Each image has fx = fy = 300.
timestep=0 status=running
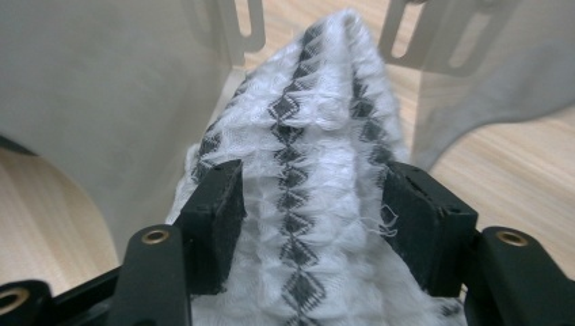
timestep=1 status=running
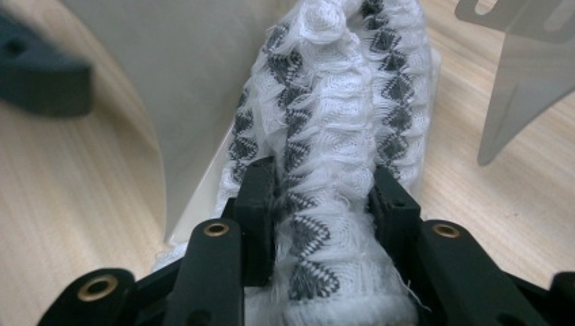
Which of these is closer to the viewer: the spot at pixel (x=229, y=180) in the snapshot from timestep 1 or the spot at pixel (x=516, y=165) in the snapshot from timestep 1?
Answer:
The spot at pixel (x=229, y=180) in the snapshot from timestep 1
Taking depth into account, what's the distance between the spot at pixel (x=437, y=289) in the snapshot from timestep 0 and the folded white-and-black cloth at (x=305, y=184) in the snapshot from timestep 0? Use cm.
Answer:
4.5 cm
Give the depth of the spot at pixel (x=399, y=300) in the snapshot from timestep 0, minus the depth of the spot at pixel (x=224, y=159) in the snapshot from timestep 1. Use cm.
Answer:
-2.0 cm
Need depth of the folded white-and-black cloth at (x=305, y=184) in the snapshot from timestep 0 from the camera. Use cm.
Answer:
9.5 cm
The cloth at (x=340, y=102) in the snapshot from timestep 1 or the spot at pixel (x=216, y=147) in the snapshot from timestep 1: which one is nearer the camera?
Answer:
The cloth at (x=340, y=102) in the snapshot from timestep 1
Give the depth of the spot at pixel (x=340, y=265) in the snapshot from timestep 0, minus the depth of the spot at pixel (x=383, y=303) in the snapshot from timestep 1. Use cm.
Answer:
2.4 cm
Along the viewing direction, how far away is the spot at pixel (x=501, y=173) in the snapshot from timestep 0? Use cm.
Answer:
13.7 cm
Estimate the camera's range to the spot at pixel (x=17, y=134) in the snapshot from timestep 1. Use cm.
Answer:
13.5 cm
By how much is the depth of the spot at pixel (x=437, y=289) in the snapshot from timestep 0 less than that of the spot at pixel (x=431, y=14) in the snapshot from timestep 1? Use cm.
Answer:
9.5 cm
